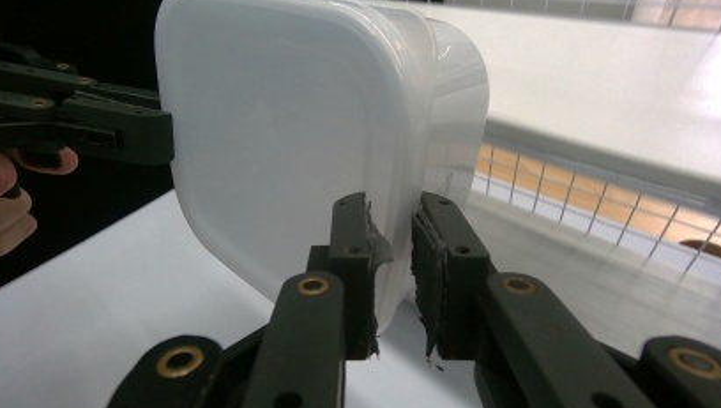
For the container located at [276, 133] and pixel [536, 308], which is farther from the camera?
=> The container located at [276, 133]
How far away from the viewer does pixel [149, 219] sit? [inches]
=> About 19 in
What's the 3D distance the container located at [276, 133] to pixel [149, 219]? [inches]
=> About 17 in
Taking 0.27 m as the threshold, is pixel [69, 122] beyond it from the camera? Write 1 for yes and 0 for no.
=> 0
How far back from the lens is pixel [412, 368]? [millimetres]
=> About 304 mm
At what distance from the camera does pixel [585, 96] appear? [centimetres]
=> About 19 cm
